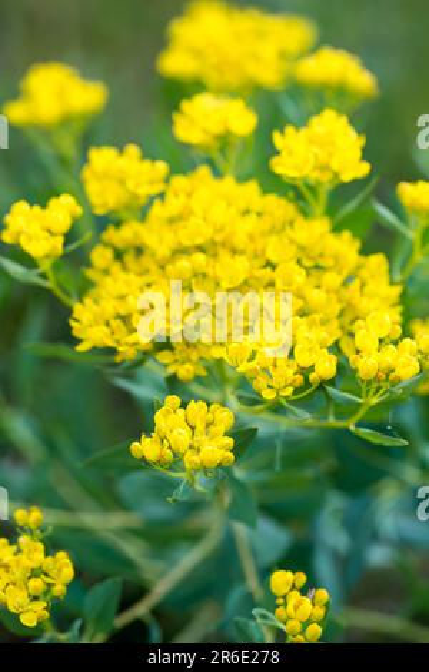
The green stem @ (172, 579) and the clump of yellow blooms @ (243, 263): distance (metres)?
Roughly 0.099 meters.

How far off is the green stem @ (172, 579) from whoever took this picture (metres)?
Roughly 0.388 meters.

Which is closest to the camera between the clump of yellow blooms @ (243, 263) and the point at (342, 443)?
The clump of yellow blooms @ (243, 263).

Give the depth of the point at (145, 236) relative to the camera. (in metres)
Roughly 0.332 meters.

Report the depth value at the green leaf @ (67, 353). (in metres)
Roughly 0.342 meters.

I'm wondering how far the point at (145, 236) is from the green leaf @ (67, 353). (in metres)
Roughly 0.031 meters.

